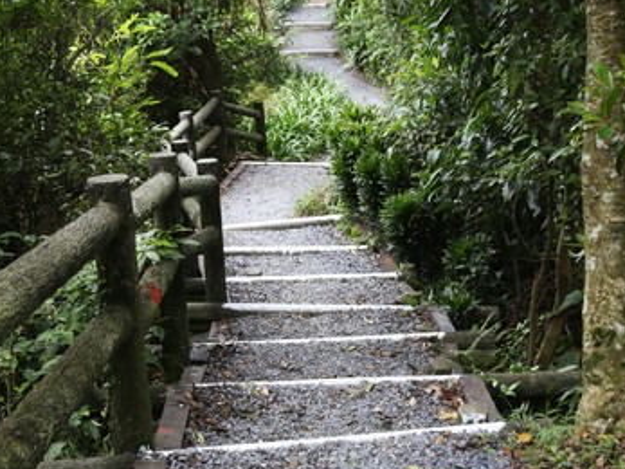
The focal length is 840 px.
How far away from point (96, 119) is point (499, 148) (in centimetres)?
255

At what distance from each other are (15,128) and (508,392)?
318 centimetres

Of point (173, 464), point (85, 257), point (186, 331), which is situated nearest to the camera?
point (85, 257)

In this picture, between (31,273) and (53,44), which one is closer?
(31,273)

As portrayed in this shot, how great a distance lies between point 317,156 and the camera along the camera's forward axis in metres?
12.9

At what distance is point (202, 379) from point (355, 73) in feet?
48.2

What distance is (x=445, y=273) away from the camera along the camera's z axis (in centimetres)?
598

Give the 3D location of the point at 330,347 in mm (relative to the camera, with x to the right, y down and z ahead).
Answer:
(103, 646, 4799)

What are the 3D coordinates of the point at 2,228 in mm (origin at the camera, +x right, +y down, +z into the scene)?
(-1901, -39, 5115)

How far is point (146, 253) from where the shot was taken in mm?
3909

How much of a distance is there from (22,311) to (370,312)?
3.49 metres

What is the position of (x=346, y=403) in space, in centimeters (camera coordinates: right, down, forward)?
(16, 80, 395)

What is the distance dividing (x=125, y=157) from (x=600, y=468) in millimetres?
3684

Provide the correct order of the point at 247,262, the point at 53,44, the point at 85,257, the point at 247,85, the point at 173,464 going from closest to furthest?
the point at 85,257 → the point at 173,464 → the point at 53,44 → the point at 247,262 → the point at 247,85

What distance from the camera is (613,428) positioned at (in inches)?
122

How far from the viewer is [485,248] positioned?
5.65m

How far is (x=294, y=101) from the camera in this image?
14105 millimetres

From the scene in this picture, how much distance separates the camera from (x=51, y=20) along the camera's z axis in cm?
522

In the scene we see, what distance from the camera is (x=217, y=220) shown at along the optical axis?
5.52 metres

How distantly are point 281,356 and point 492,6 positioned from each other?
219 cm

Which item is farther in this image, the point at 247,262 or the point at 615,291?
the point at 247,262

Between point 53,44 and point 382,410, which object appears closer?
point 382,410

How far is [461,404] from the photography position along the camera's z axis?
3762 mm
